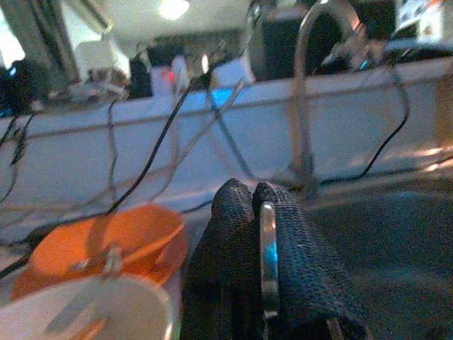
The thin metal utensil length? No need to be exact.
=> About 3 cm
